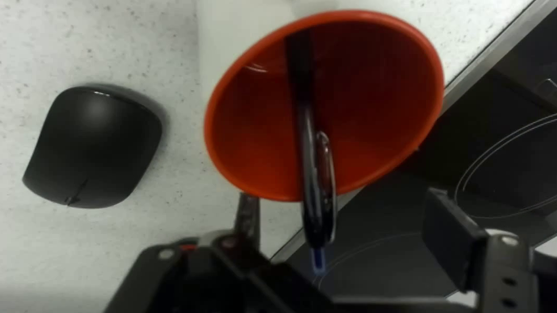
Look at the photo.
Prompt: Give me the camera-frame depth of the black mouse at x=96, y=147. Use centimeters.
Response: Approximately 22.4 cm.

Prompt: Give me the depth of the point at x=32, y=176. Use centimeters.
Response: Approximately 23.6 cm.

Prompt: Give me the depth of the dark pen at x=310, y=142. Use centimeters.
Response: Approximately 15.6 cm.

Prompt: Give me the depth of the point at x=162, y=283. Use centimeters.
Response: Approximately 9.8 cm.

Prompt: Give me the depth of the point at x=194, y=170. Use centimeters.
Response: Approximately 28.0 cm.

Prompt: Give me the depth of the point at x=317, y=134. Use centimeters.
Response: Approximately 15.9 cm.

